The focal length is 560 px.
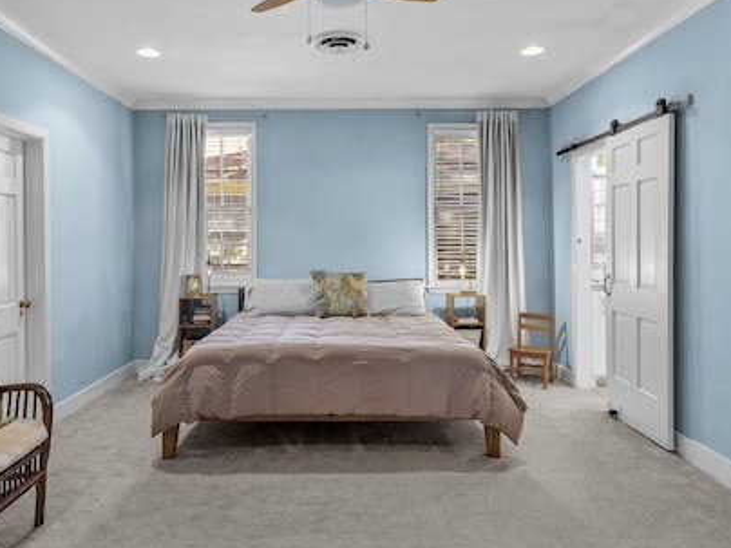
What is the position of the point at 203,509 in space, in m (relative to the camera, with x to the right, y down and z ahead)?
(-0.80, 1.16, 2.81)

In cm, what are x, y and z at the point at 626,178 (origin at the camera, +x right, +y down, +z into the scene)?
(183, -68, 403)

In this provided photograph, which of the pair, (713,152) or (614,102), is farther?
(614,102)

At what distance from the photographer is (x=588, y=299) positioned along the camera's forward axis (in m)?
5.20

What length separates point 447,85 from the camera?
5170 millimetres

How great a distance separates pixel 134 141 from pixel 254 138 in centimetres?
122

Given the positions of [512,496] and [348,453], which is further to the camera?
[348,453]

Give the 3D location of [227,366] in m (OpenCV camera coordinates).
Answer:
(-0.84, 0.55, 3.41)

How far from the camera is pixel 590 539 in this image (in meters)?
2.60

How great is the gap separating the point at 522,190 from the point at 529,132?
61 cm

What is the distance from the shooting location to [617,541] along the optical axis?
8.47 ft

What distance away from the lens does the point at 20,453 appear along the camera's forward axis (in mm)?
2316

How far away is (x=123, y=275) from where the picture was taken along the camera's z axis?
17.8 feet

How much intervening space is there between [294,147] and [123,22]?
232 cm

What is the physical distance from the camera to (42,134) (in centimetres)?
382

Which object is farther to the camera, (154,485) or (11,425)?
(154,485)

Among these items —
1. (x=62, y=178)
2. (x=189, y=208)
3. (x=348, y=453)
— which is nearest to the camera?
(x=348, y=453)

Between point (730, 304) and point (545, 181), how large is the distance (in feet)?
9.32

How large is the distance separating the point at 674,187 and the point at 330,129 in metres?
3.24

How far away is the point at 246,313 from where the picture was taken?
512 cm

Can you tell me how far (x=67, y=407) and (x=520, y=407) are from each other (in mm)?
3321

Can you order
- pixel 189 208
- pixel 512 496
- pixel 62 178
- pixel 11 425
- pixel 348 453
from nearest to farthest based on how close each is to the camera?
pixel 11 425 → pixel 512 496 → pixel 348 453 → pixel 62 178 → pixel 189 208

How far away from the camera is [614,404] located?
14.3ft
